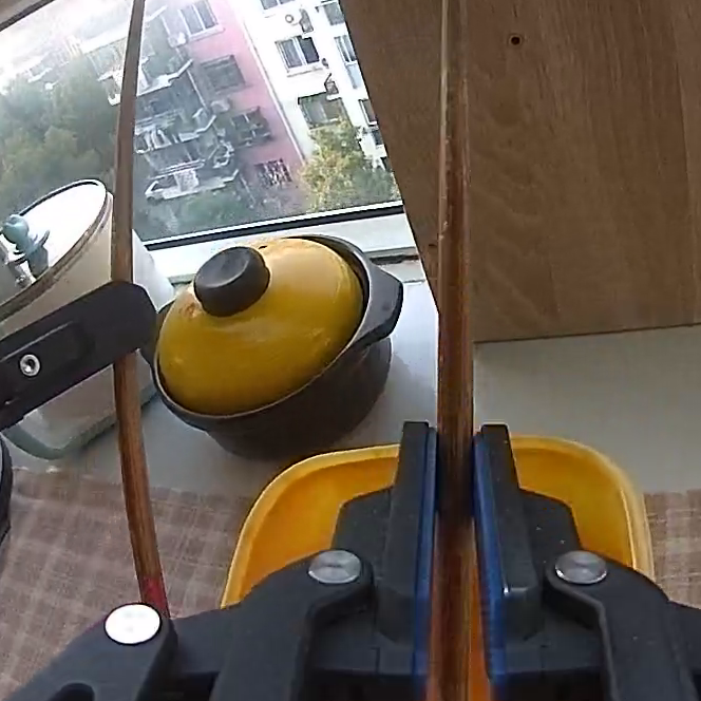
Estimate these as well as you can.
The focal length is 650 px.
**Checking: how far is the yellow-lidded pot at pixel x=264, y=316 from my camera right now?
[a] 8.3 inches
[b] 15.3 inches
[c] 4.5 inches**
b

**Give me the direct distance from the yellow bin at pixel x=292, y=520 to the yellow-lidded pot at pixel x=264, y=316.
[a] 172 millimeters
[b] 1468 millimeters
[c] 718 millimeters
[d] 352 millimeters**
a

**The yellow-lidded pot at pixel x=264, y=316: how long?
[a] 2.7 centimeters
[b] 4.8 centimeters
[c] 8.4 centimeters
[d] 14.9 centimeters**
d

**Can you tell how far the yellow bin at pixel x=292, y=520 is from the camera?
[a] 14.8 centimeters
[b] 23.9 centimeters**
b

